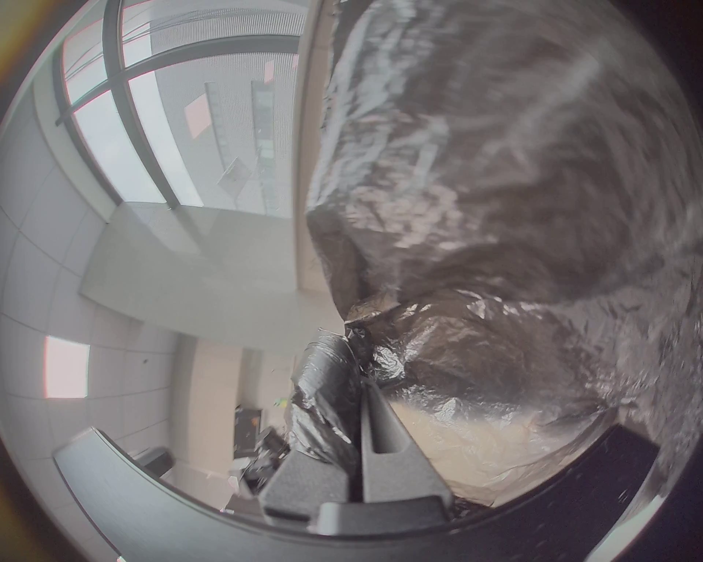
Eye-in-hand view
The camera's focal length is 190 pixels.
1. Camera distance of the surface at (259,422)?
81.1 in
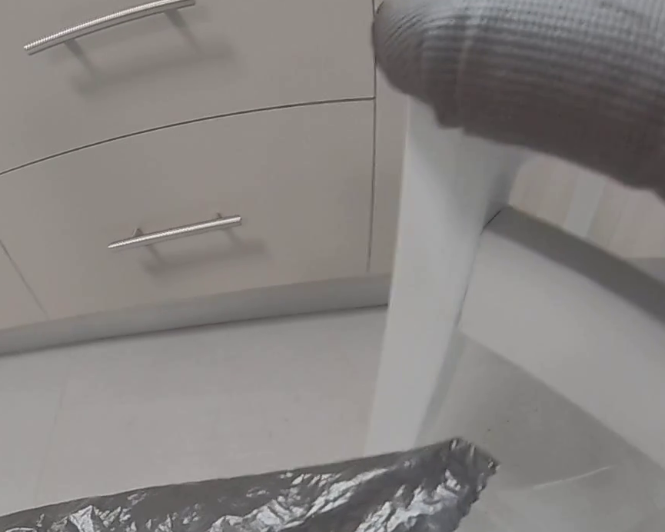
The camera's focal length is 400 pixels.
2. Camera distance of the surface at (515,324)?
4.6 in
